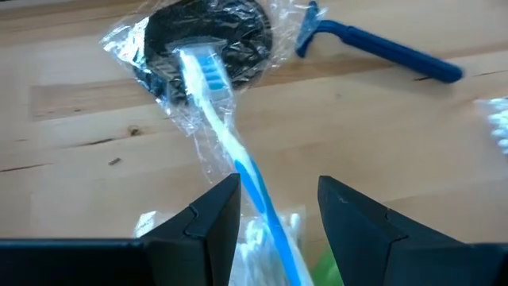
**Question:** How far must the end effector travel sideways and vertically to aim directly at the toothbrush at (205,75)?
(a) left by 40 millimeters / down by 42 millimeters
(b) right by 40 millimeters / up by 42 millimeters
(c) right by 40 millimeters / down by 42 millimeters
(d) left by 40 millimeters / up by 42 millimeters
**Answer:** d

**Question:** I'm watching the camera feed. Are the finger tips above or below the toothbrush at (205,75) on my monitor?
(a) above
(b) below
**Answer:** b

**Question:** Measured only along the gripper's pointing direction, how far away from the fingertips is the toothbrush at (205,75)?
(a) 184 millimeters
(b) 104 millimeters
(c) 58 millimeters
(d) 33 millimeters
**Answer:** c

